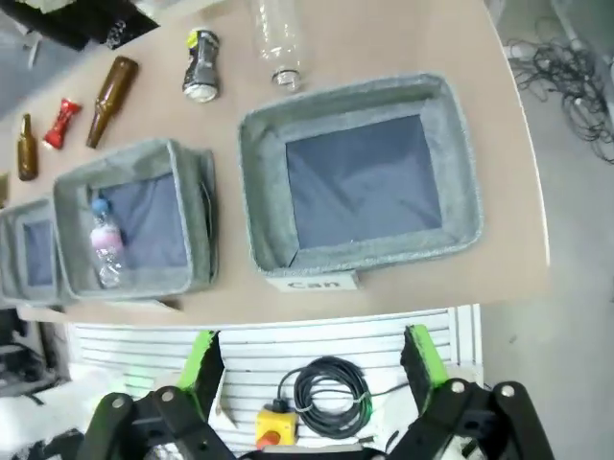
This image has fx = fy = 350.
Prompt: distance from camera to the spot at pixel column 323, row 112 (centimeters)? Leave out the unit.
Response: 46.6

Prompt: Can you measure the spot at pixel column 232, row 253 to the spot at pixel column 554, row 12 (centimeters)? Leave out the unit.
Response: 188.1

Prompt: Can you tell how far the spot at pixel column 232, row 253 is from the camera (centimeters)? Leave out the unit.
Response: 52.7

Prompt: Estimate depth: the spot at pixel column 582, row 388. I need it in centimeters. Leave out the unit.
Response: 111.3

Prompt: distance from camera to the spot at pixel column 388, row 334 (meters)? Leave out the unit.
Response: 0.587

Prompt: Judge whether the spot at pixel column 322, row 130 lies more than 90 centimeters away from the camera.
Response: nope

